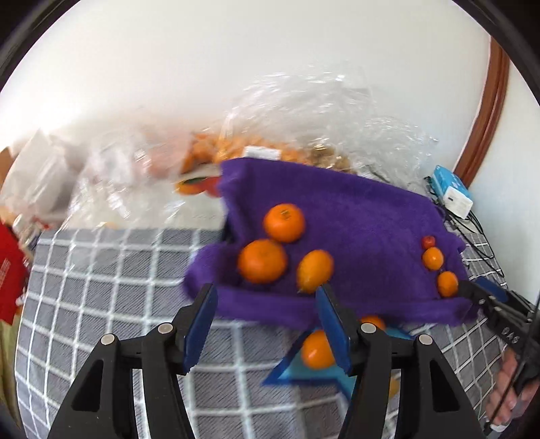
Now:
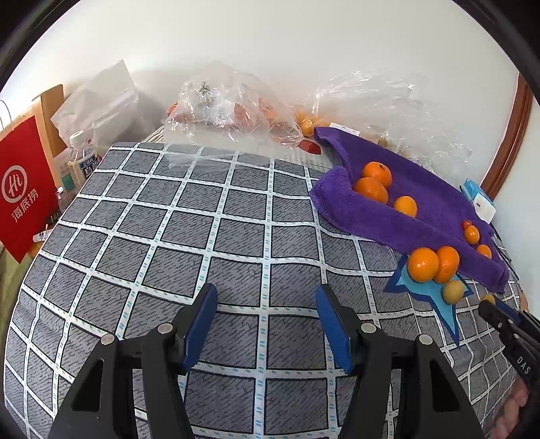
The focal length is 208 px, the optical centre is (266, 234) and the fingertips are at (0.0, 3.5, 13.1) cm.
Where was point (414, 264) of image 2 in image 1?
[306, 353]
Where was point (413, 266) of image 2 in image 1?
[305, 356]
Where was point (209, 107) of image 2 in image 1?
[111, 170]
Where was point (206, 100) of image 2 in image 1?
[108, 163]
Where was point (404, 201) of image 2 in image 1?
[313, 261]
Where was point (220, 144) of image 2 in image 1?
[114, 223]
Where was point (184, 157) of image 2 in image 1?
[86, 248]
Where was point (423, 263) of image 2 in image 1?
[314, 353]
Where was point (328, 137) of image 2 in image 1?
[226, 182]
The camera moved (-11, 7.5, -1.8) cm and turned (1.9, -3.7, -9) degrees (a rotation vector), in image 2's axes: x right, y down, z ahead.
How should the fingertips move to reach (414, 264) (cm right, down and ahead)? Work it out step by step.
Same point in image 1: (306, 353)
Lens distortion: too large to triangulate
Depth by eye ≈ 15.3 cm
Right of the camera ≈ 13.4 cm
Down from the camera ≈ 2.7 cm
Offset = (right, down, depth) - fingertips = (13.4, 2.7, 15.3) - (0.0, 3.5, 13.1) = (13.4, -0.8, 2.2) cm
Between the fingers? no
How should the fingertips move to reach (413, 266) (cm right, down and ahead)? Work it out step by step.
Same point in image 1: (305, 356)
Lens distortion: too large to triangulate
Depth by eye ≈ 15.5 cm
Right of the camera ≈ 13.4 cm
Down from the camera ≈ 3.0 cm
Offset = (right, down, depth) - fingertips = (13.4, 3.0, 15.5) - (0.0, 3.5, 13.1) = (13.4, -0.5, 2.4) cm
Between the fingers? no
